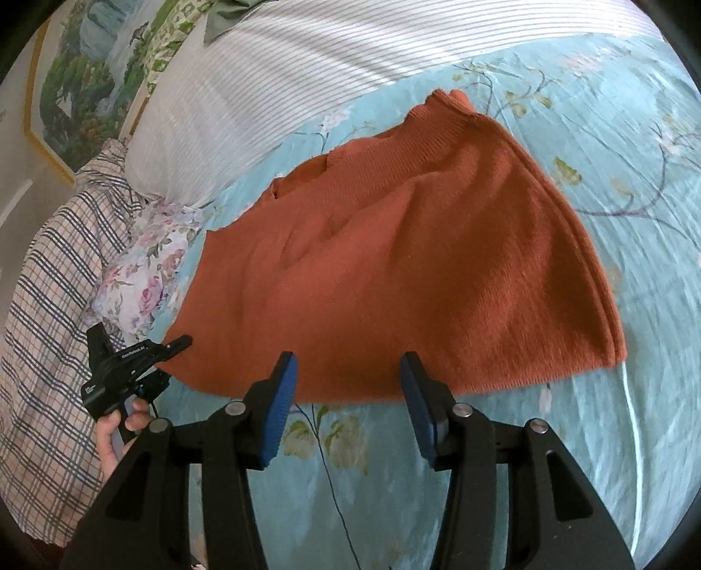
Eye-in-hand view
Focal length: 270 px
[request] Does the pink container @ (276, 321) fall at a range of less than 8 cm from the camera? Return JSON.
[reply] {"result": null}
[request] How far away from the viewer does the spot at pixel (401, 463) sit (cm)? Return JSON.
[reply] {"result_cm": 11.2}
[request] i need the depth for the spot at pixel (407, 483)
(Unit: cm) Return JSON.
[reply] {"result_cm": 10.3}
[request] Is there a folded rust-orange knitted garment in view? Return JSON.
[reply] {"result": true}
